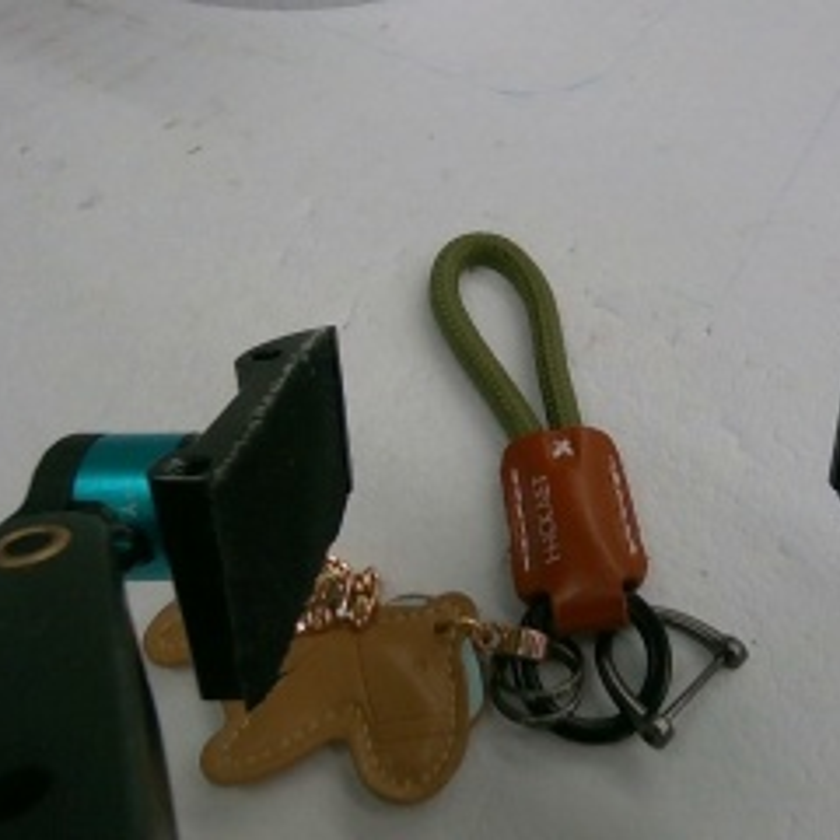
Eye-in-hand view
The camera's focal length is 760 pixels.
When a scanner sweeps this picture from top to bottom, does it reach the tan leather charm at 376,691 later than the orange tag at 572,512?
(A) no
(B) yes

(B) yes

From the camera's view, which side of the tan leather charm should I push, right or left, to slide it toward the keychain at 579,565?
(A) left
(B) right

(A) left

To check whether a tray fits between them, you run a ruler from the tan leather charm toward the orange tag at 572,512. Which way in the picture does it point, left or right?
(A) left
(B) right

(B) right

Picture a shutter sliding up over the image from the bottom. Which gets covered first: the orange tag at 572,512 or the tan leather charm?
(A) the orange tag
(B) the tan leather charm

(B) the tan leather charm

